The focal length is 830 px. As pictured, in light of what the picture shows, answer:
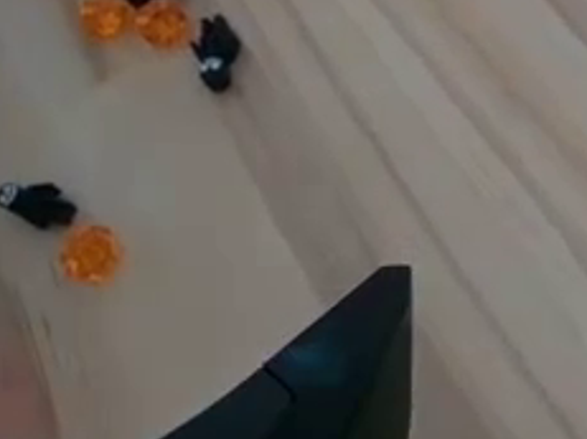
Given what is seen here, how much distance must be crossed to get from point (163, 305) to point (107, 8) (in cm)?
15.4

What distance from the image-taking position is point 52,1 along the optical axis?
16.92 inches

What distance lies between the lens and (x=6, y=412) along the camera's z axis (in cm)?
35.2

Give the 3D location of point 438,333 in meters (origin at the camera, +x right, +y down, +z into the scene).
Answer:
(0.053, 0.041, 0.301)

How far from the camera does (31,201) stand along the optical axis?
1.242 ft

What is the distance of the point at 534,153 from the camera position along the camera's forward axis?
31.2 centimetres

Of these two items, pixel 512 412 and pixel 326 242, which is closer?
pixel 512 412

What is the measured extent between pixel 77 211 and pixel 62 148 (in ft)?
0.114

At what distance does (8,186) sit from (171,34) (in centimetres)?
9.8

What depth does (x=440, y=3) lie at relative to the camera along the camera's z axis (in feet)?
1.156

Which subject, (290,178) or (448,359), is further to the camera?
(290,178)

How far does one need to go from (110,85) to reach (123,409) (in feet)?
0.489

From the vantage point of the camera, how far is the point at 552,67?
1.059 ft

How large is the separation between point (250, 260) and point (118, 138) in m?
0.091

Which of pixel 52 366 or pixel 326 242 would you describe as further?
pixel 52 366

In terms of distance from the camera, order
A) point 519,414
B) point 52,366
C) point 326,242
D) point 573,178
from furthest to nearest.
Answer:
point 52,366 → point 326,242 → point 573,178 → point 519,414

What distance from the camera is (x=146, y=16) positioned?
0.402 meters

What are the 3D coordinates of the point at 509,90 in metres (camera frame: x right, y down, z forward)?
(0.088, -0.052, 0.326)

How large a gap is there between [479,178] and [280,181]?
0.082 metres

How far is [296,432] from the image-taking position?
0.066 metres

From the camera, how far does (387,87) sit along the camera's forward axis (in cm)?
34.6

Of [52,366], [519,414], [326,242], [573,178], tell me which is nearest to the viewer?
[519,414]

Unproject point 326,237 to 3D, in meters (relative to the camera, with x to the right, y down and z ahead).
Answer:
(0.014, 0.007, 0.331)
